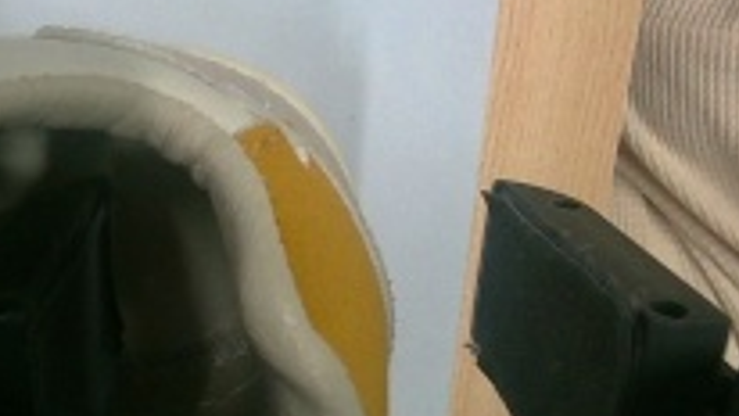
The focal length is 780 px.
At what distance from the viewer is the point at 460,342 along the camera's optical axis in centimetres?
15.2

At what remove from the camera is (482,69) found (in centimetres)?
13.9

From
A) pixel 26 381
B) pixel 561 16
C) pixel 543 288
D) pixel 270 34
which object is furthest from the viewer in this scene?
pixel 561 16

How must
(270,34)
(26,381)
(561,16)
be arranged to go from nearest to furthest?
(26,381) → (270,34) → (561,16)

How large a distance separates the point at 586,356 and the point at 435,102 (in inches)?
2.48

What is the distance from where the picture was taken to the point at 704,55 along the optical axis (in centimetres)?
23.9

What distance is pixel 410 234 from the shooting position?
14.2cm

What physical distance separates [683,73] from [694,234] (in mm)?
50

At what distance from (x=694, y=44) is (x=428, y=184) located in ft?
0.44

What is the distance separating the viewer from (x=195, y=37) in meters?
0.12

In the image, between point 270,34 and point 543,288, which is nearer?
point 543,288

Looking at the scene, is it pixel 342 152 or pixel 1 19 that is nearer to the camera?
pixel 1 19

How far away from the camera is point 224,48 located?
123 mm

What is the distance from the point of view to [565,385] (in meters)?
0.09

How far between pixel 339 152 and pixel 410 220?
1.9 centimetres

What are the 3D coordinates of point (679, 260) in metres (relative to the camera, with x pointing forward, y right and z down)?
(0.257, 0.092, 0.016)

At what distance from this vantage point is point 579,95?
17.4 centimetres

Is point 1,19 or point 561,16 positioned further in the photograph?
point 561,16

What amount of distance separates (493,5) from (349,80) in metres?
0.03

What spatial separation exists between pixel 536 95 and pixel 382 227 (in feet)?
0.17

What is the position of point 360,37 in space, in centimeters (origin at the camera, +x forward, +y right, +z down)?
(13.0, -0.2, -2.8)

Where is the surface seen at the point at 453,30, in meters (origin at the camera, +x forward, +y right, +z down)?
(0.135, 0.013, -0.030)

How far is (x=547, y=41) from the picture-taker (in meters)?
0.17
